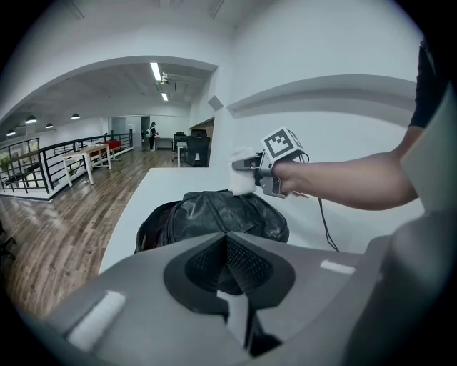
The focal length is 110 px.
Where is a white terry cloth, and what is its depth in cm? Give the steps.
Position in the image: (241, 183)
Edges: (229, 171), (254, 170)
Size in pixels = sqrt((254 - 229)^2 + (171 - 170)^2) = 25 px
Physical size ≈ 7.6 cm
Depth = focal length * physical size / size in pixels = 110 * 7.6 / 25 = 33.4 cm
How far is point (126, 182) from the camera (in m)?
1.82
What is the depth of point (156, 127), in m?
4.52
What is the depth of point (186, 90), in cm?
383.9
